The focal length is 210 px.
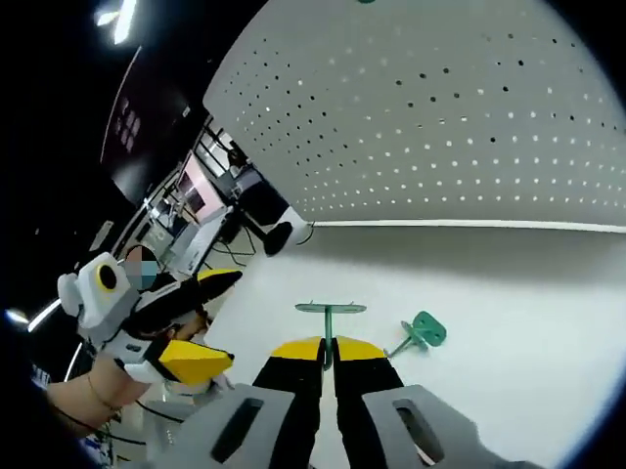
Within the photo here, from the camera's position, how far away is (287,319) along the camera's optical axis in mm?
327

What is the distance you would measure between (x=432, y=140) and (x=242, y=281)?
20.20 inches

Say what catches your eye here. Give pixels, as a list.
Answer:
- thin green hook (328, 319)

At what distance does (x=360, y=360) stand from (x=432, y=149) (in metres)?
0.215

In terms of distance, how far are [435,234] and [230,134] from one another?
0.405m

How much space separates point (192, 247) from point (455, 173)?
85.3cm

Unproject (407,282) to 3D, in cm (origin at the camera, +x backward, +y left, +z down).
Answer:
(-25.0, -10.6, 5.5)

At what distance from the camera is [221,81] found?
0.226 m

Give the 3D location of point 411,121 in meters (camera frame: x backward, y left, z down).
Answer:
(-0.177, -0.090, -0.124)

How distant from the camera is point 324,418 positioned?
0.178 metres

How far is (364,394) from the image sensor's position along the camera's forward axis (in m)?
0.054

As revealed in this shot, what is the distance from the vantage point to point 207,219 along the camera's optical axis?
74.2 centimetres

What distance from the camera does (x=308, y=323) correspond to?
297 mm

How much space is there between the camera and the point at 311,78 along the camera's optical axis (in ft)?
0.601

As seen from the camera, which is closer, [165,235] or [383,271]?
[383,271]

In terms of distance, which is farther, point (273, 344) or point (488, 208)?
point (273, 344)

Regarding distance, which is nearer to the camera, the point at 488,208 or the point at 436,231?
the point at 488,208

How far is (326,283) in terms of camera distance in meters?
0.335
